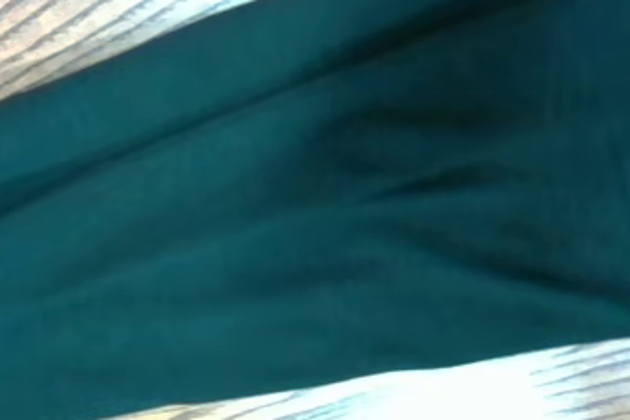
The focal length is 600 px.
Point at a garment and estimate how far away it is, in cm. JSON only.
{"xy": [386, 176], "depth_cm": 26.9}
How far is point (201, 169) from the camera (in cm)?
28.2
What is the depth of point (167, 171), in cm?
28.5
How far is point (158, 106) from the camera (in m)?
0.272
